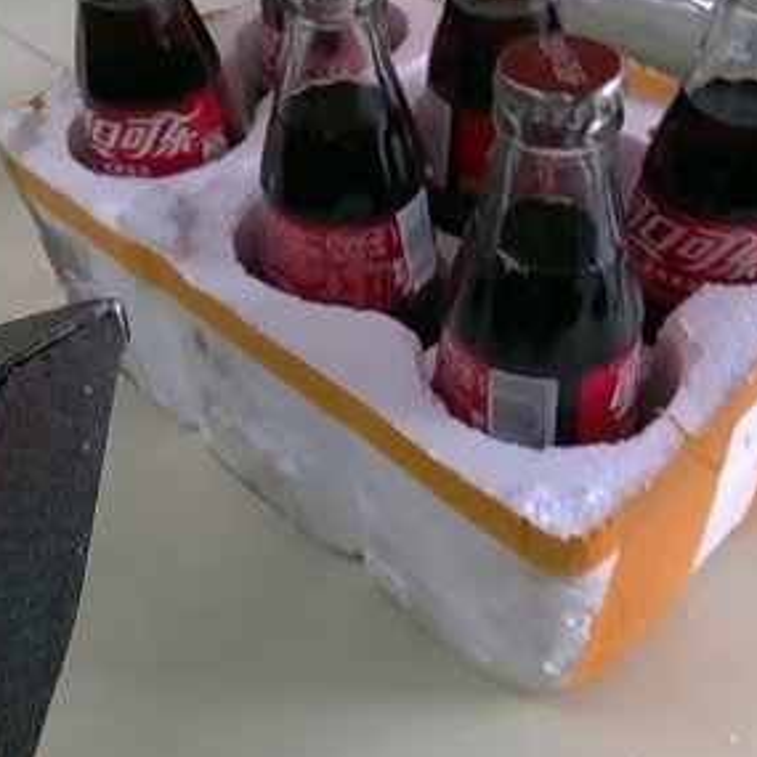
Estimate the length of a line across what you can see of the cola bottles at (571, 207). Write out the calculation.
Actual size ≈ 9.5 cm
Endpoints: (527, 444), (601, 47)
Size in pixels = √((601 - 527)² + (444 - 47)²) = 404 px
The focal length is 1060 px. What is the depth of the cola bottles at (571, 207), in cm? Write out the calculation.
Depth = focal length × actual size / size in pixels = 1060 × 9.5 / 404 = 24.9 cm
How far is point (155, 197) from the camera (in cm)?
32.5
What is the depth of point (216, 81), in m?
0.354
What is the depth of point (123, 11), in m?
0.327
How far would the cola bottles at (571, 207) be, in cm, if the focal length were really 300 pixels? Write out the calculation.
Depth = focal length × actual size / size in pixels = 300 × 9.5 / 404 = 7.1 cm
